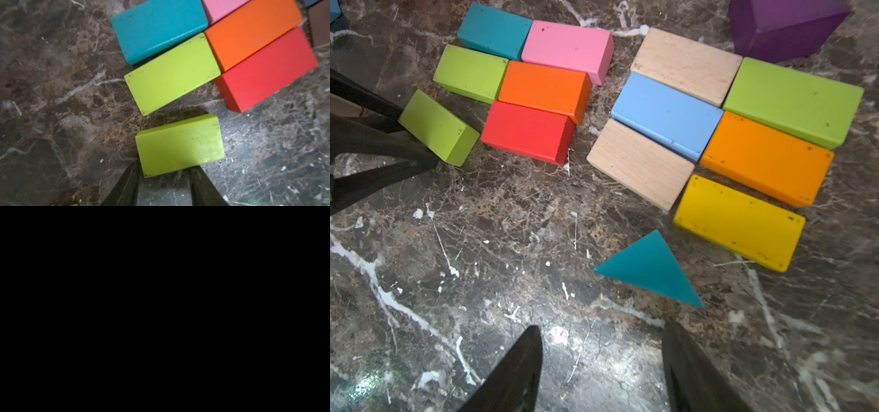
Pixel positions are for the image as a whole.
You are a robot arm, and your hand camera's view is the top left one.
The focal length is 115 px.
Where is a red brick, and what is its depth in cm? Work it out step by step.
Location: (267, 71)
Edge pixels: (255, 53), (279, 90)
Size in the image = sqrt((279 - 255)**2 + (90 - 53)**2) = 44 px
True size ~ 2.9 cm
Distance = focal length * true size / size in the image = 115 * 2.9 / 44 = 7.6 cm
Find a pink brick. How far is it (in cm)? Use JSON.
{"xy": [221, 7], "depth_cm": 7.6}
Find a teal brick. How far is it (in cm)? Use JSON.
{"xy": [159, 28], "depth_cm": 7.6}
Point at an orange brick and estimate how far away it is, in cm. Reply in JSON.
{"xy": [252, 32], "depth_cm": 7.6}
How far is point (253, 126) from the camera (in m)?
0.096
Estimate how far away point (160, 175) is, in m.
0.098
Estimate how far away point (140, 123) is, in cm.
9.5
